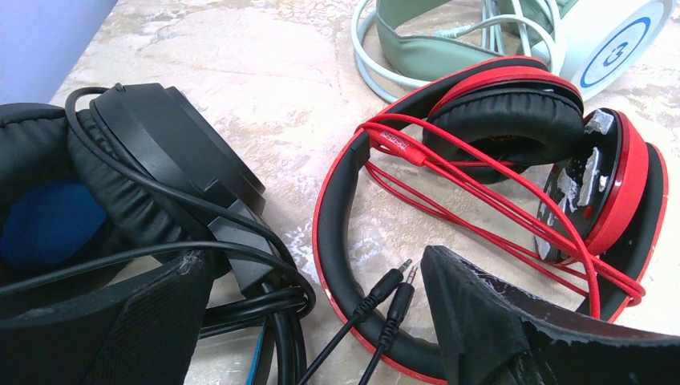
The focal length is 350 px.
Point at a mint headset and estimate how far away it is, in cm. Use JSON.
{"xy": [588, 36], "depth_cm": 21.1}
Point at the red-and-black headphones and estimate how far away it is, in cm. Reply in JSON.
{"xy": [496, 114], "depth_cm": 17.3}
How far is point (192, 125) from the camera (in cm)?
15.0
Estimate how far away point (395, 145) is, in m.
0.192
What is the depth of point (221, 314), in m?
0.146
